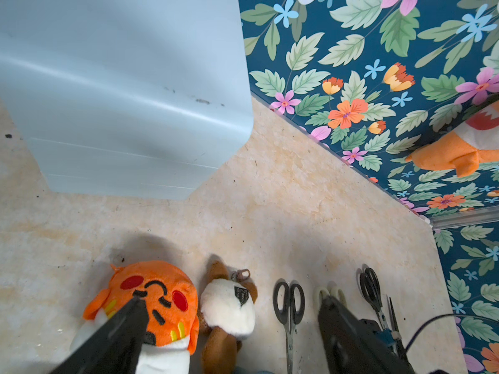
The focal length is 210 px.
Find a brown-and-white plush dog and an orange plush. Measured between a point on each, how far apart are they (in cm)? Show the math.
Brown-and-white plush dog: at (226, 310), depth ≈ 22.5 cm
Orange plush: at (154, 281), depth ≈ 18.6 cm
Gap across the image ≈ 7.8 cm
Depth gap = 22.5 - 18.6 = 3.9 cm
Total distance = √(gap across the image² + depth gap²) = √(7.8² + 3.9²) = 8.7 cm
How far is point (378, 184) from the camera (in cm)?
65.7
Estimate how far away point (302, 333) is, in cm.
31.3
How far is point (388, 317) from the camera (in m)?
0.439
